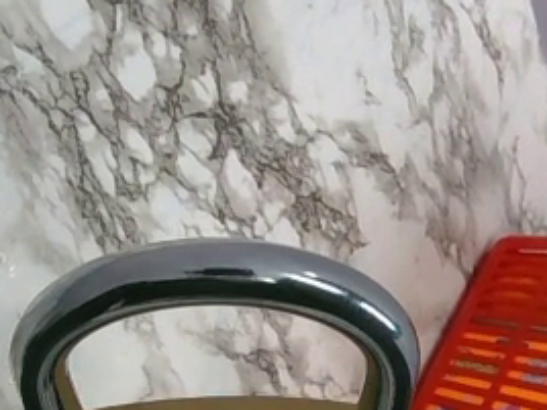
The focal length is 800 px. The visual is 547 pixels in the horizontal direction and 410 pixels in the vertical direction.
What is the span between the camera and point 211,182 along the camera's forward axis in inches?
16.20

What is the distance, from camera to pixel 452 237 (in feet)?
2.087

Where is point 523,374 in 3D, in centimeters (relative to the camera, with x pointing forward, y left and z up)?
(57.6, -18.4, -12.4)

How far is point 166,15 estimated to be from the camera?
0.376 m

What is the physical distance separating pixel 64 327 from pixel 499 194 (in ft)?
2.087

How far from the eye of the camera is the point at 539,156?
2.494ft

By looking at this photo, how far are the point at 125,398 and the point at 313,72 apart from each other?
211mm

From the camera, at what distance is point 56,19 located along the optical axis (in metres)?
0.330

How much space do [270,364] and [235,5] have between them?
0.660 ft

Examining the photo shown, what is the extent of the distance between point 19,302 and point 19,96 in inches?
3.26

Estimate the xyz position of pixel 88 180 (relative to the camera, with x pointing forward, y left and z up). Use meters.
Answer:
(0.351, 0.080, 0.010)

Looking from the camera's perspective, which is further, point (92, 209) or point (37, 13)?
point (92, 209)

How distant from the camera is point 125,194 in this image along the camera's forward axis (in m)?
0.368

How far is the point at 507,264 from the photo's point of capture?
26.08 inches

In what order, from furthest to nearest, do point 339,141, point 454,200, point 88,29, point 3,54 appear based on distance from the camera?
point 454,200 > point 339,141 > point 88,29 > point 3,54

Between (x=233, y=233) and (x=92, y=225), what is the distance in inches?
4.26

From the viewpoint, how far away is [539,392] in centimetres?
55.8

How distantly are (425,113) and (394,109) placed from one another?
0.043m

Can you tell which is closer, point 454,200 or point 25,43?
point 25,43

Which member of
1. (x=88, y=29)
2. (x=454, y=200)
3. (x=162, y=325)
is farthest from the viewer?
(x=454, y=200)

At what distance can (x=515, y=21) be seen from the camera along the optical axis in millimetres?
673

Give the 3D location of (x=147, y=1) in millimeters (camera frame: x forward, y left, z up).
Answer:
(366, 55, 88)
